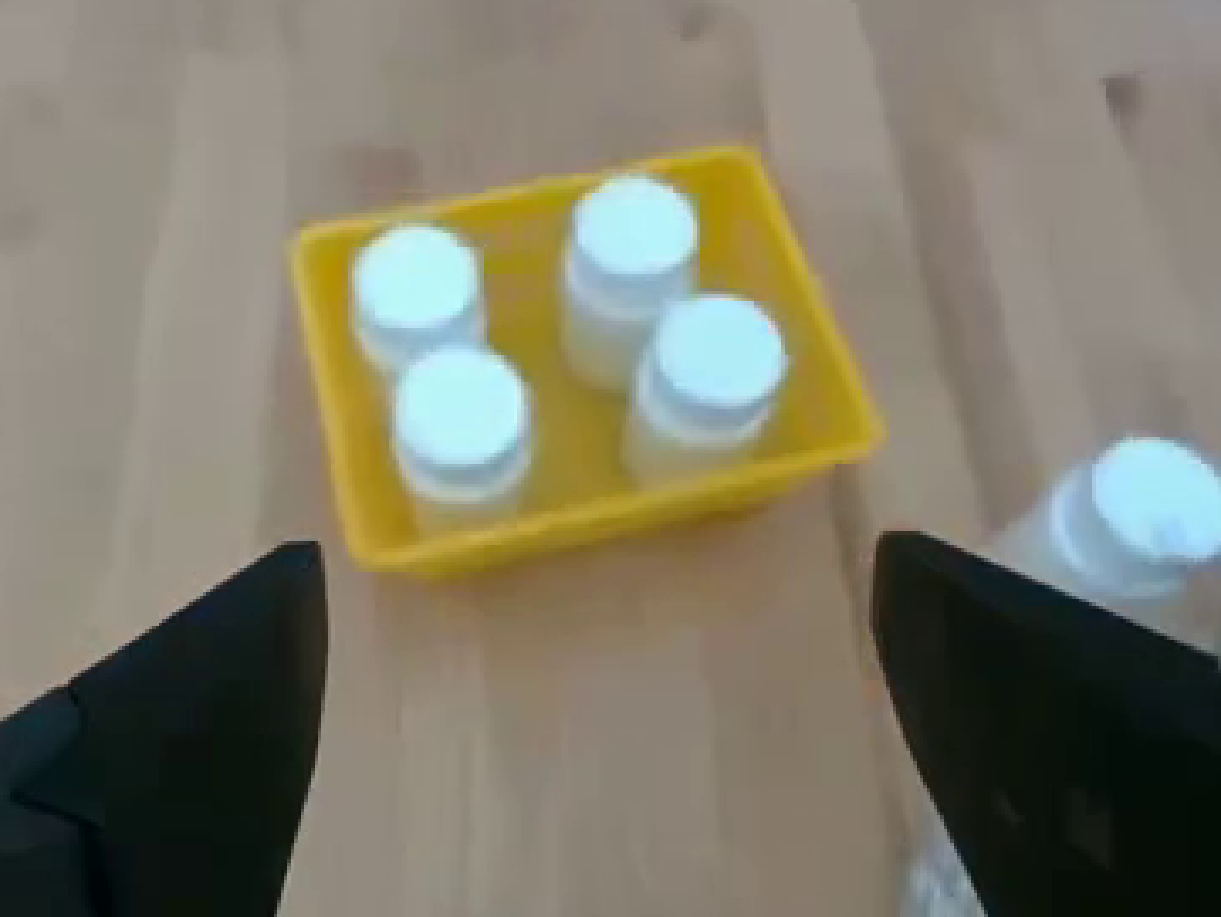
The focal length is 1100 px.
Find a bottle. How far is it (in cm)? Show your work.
Position in the image: (637, 235)
Endpoints: (561, 278), (692, 289)
Size in the image = √((692 - 561)² + (289 - 278)²) = 131 px
Actual size ≈ 3.9 cm
Distance from the camera = focal length · actual size / size in the image = 1100 · 3.9 / 131 = 32.7 cm
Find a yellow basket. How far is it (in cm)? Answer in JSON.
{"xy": [576, 451], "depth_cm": 36.6}
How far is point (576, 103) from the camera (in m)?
0.443
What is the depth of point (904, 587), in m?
0.098
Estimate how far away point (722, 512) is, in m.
0.357
